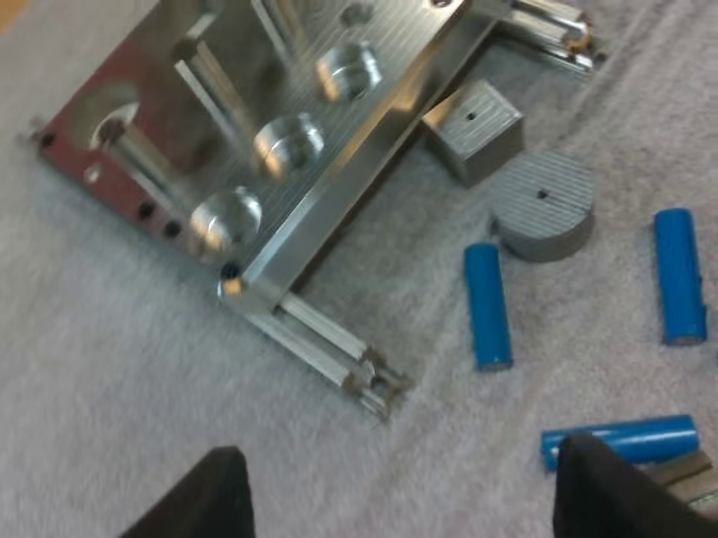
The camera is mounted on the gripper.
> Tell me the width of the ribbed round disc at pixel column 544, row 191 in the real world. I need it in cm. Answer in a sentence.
The width across the ribbed round disc at pixel column 544, row 191 works out to 4.8 cm.
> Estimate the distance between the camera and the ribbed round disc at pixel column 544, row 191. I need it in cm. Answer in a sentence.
Relative to the camera, the ribbed round disc at pixel column 544, row 191 sits at a depth of 34.2 cm.
